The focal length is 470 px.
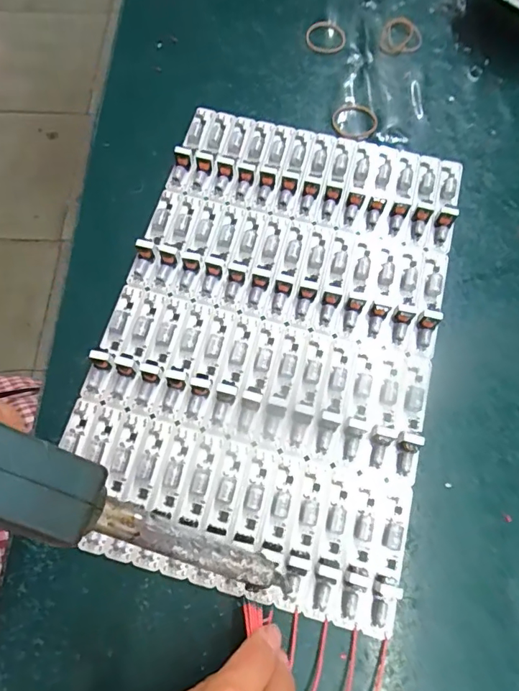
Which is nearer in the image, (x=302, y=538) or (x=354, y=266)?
(x=302, y=538)

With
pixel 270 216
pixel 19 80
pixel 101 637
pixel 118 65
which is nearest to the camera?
pixel 101 637

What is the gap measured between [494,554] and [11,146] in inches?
55.30

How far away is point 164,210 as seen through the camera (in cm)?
31.3

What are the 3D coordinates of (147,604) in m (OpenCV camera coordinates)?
(-0.056, 0.129, 0.235)

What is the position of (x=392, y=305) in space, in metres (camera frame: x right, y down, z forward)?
(0.082, -0.024, 0.288)

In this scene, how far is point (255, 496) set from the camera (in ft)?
0.806

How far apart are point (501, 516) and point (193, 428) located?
172 mm

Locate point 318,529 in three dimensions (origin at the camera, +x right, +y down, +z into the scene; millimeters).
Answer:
(31, 97, 248)

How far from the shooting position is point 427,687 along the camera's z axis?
22.6 cm

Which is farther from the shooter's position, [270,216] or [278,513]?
[270,216]

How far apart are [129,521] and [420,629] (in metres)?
0.162

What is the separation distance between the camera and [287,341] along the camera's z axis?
0.933 feet

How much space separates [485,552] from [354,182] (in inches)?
9.26

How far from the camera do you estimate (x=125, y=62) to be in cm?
36.0

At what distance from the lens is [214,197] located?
31.7cm

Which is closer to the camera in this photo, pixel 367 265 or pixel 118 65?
pixel 367 265

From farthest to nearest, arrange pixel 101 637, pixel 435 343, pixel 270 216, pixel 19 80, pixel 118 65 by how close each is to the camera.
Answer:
pixel 19 80
pixel 118 65
pixel 270 216
pixel 435 343
pixel 101 637

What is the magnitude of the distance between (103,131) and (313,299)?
0.644 ft

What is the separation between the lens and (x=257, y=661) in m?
0.196

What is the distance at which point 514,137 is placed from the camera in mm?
337

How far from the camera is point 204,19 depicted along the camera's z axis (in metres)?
0.372

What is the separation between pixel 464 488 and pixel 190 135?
287mm
